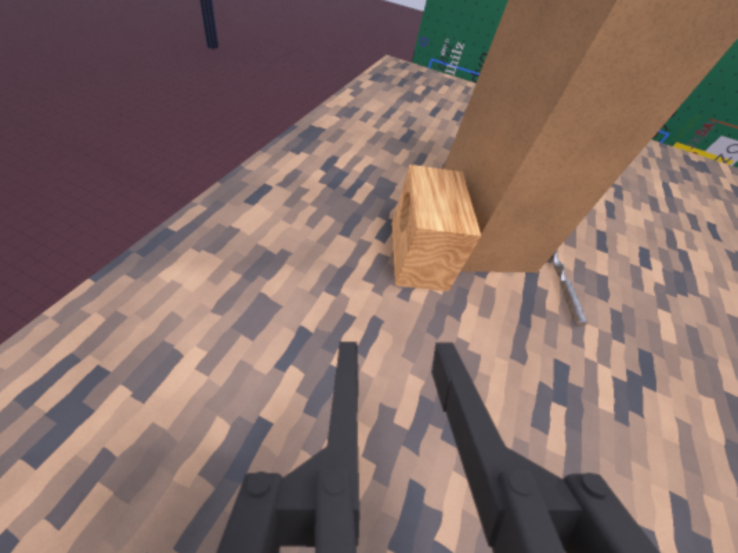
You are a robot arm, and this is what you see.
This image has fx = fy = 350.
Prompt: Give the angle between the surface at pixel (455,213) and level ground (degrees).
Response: about 0 deg

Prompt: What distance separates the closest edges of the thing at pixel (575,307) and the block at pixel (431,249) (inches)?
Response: about 3.4 inches

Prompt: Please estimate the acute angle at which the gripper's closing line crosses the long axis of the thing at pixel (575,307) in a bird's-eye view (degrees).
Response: about 85 deg

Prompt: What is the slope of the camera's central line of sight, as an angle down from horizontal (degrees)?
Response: about 51 deg

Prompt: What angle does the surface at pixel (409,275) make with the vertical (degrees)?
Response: about 0 deg

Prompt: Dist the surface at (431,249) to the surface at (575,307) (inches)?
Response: about 4.6 inches

